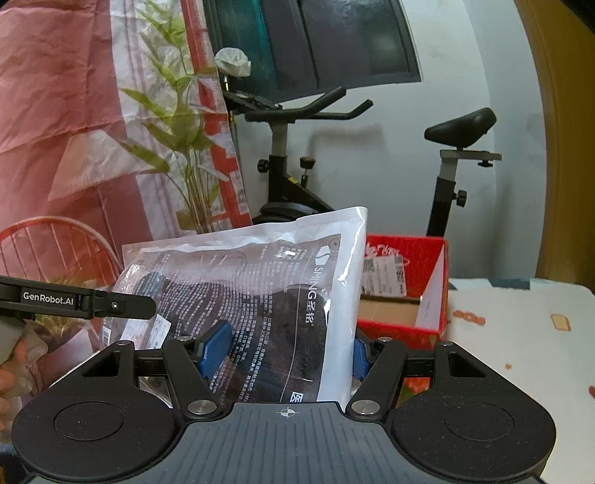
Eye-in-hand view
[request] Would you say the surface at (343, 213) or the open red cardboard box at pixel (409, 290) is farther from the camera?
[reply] The open red cardboard box at pixel (409, 290)
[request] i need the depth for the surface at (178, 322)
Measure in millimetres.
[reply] 182 millimeters
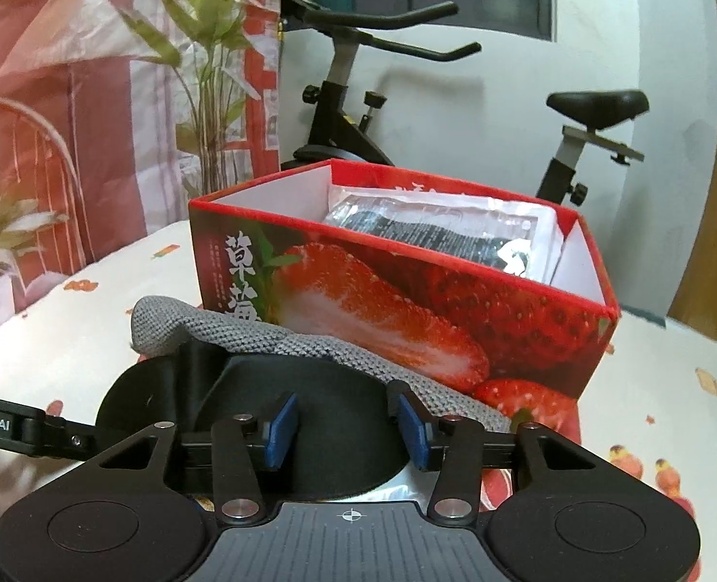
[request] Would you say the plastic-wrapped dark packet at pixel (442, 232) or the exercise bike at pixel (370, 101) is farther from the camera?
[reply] The exercise bike
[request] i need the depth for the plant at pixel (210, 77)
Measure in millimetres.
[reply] 550 millimeters
